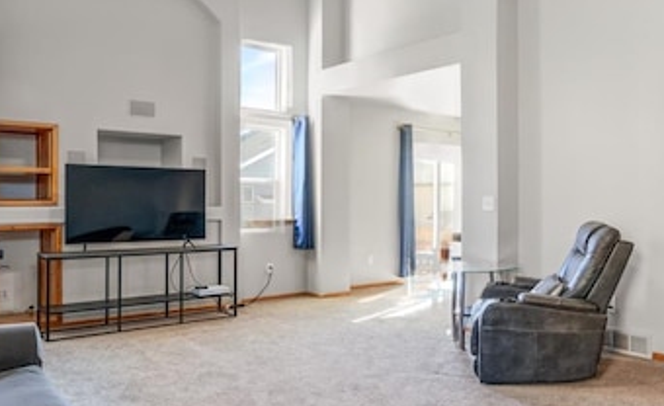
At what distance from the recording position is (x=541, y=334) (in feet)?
12.3

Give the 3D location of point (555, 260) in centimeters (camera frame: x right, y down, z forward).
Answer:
(193, 50, 501)

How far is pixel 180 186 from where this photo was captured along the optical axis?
6.43 m

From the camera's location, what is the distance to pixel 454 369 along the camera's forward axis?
4171mm

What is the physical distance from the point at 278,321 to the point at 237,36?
3.10 meters

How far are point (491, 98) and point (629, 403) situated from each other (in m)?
2.89

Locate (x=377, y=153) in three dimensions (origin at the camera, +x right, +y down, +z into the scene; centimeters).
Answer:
(64, -66, 813)

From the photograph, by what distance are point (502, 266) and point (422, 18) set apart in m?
2.85

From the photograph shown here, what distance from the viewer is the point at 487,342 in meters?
3.81

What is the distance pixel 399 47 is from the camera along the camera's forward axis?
6478 millimetres

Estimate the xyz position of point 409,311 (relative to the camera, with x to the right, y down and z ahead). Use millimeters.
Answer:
(834, 1145, 6386)

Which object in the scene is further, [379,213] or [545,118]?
[379,213]

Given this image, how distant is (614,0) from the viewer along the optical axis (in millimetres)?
4517

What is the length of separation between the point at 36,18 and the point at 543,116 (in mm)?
4740

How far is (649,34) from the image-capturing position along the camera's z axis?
428 cm

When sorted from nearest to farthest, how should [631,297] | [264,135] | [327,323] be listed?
1. [631,297]
2. [327,323]
3. [264,135]

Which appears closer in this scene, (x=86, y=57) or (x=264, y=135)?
(x=86, y=57)

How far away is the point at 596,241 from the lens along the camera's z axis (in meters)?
4.03

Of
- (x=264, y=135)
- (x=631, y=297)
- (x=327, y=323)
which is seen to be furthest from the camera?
(x=264, y=135)

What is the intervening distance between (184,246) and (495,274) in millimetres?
3182

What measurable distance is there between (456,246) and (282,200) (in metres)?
2.57

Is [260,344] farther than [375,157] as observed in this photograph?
No

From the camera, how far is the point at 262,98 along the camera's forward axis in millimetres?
7536
